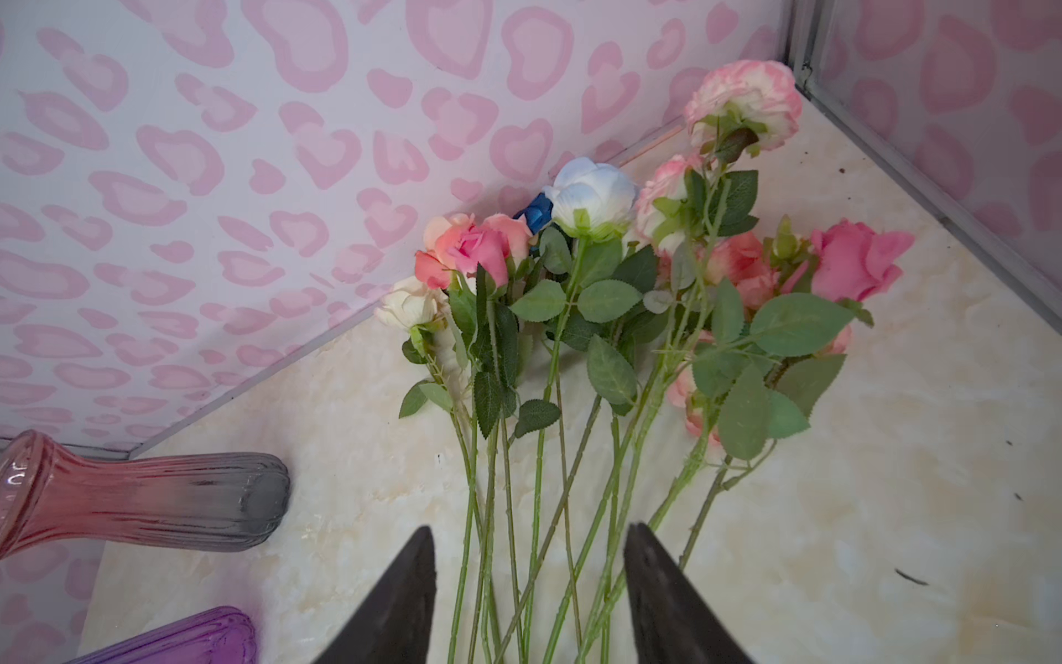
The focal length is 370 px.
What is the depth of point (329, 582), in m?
0.391
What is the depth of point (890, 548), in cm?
22.9
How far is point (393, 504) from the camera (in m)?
0.391
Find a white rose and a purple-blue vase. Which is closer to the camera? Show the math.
White rose: at (592, 187), depth ≈ 30.6 cm
Purple-blue vase: at (212, 637), depth ≈ 38.8 cm
Compare the depths: 30.6 < 38.8
Answer: white rose
